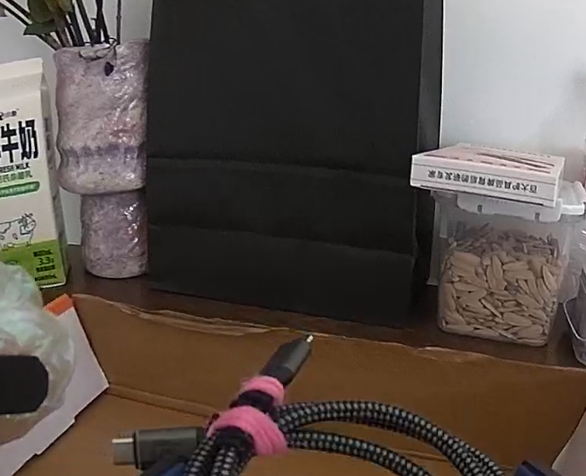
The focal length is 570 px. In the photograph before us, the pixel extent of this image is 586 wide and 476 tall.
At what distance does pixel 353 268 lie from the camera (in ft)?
1.54

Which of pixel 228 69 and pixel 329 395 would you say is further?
pixel 228 69

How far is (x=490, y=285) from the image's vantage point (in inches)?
16.82

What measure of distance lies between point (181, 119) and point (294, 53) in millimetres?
120

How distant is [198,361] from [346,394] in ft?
0.30

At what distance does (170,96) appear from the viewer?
0.50m

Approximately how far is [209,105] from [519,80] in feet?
0.91

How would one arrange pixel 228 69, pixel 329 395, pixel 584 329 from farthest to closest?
1. pixel 228 69
2. pixel 584 329
3. pixel 329 395

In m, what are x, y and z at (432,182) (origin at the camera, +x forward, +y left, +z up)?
(0.370, -0.090, 0.038)

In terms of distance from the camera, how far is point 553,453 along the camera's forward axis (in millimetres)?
274

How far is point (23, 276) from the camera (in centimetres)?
19.1

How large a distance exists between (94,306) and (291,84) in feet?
0.76

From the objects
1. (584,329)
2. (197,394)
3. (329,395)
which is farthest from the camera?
(584,329)

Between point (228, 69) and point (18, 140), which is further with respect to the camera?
point (18, 140)

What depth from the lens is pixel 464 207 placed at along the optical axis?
409 millimetres

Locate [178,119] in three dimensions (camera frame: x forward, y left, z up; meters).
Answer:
(0.505, 0.103, 0.107)

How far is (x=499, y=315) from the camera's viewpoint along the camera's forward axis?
0.43 metres

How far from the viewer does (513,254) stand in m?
0.42

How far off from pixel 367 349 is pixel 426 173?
0.14 m

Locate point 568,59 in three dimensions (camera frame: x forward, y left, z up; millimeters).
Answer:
(465, -242, 171)

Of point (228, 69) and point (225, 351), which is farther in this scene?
point (228, 69)

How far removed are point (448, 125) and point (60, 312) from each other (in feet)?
1.23

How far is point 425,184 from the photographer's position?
1.219 ft
